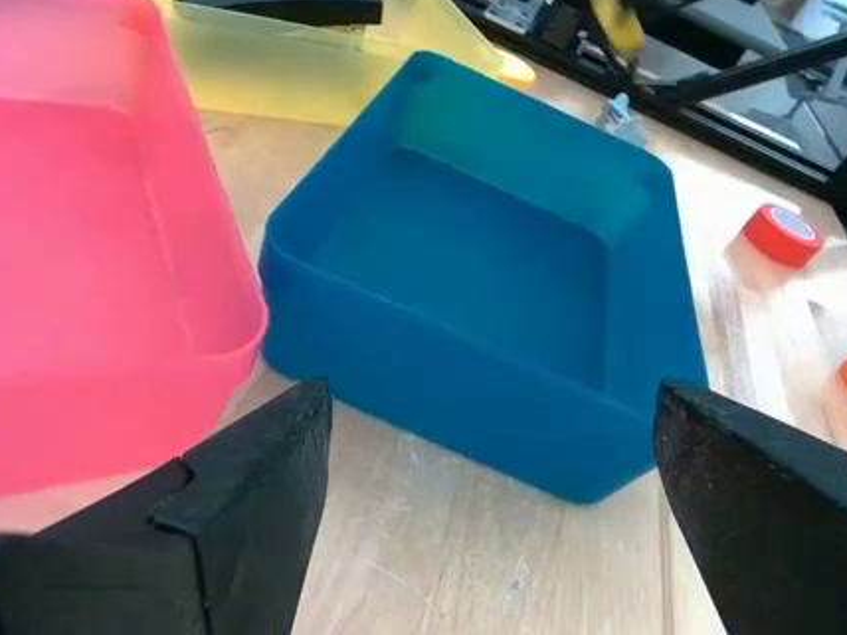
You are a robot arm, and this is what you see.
To centre the translucent yellow tray @ (x=268, y=68), which direction would be productive to pan, right or left? Answer: left
To move the translucent yellow tray @ (x=268, y=68) toward the frame edge it is already nearest, should the wrist yaw left or right? Answer: right
